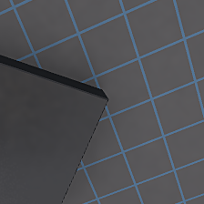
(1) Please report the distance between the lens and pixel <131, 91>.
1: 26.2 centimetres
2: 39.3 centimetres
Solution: 1
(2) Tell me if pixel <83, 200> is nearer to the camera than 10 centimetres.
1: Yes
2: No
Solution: 2
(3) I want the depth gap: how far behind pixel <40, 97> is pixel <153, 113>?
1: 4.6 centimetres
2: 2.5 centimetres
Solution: 1
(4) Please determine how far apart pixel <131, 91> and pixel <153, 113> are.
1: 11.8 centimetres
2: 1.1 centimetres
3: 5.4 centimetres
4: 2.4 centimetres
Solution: 4
